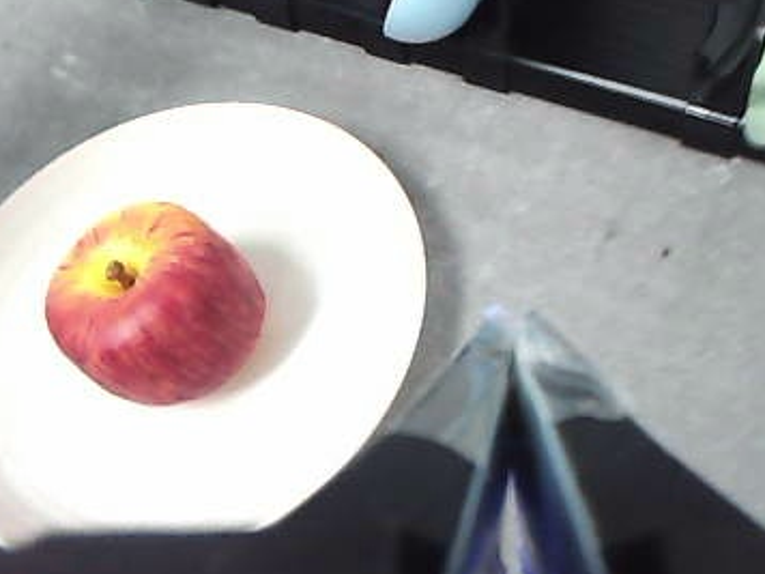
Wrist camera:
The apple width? 74 millimetres
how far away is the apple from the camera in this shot 335 millimetres
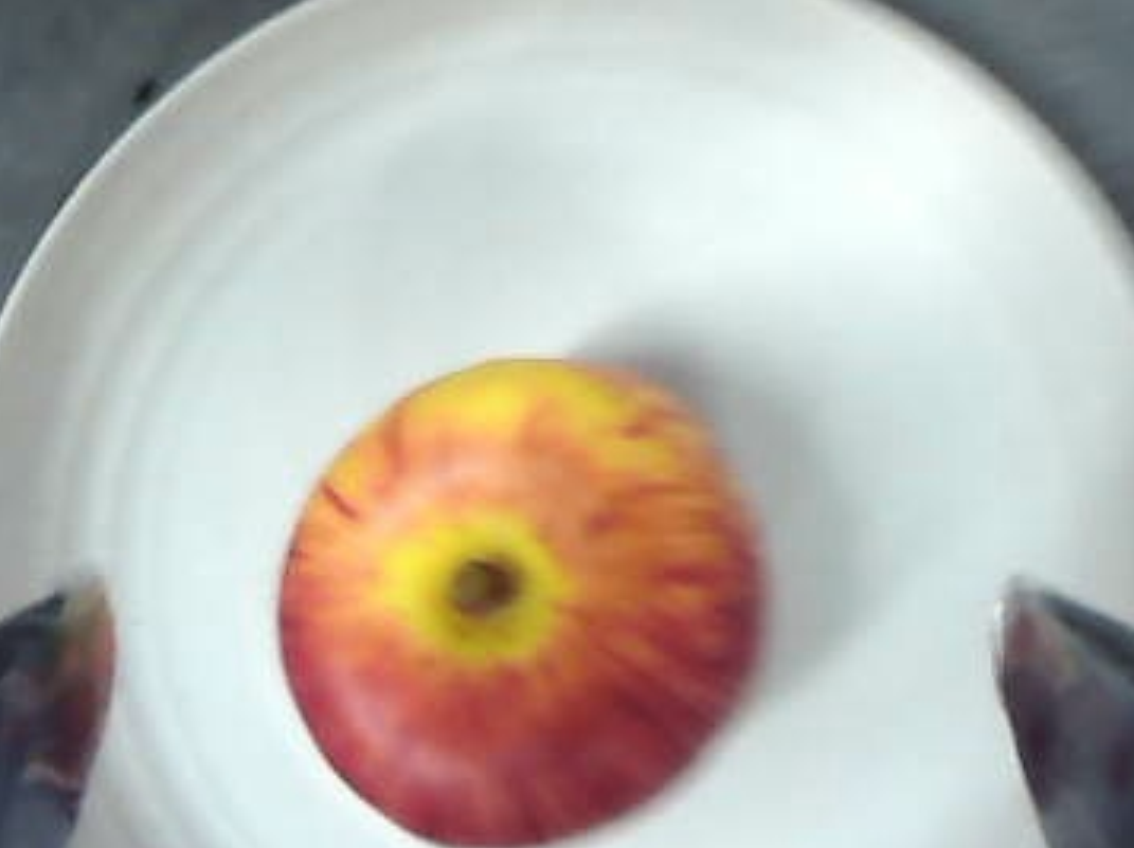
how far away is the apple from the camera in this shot 181 millimetres
